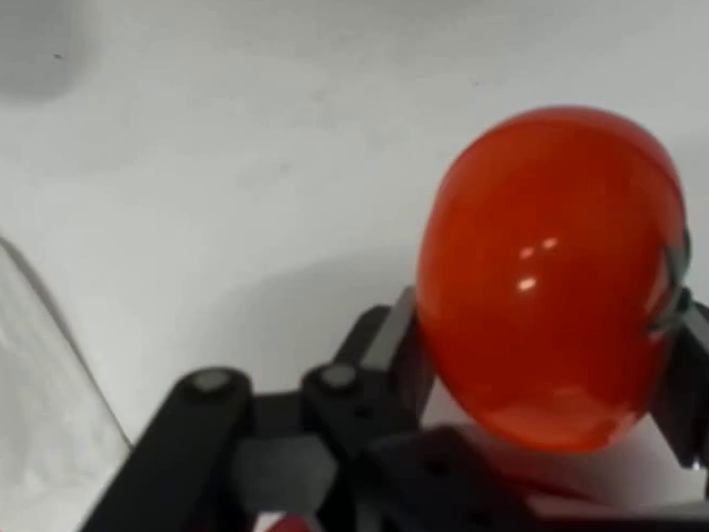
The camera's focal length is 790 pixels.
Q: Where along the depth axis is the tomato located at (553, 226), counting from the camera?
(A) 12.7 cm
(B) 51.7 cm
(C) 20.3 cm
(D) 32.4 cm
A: A
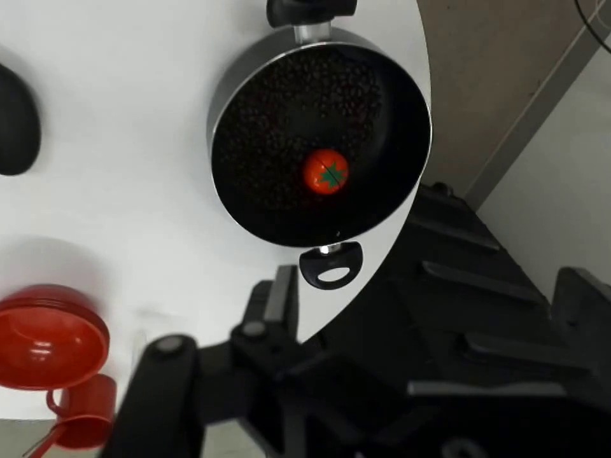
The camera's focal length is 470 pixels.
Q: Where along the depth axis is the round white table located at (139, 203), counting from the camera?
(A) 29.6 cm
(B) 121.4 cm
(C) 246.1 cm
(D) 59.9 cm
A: D
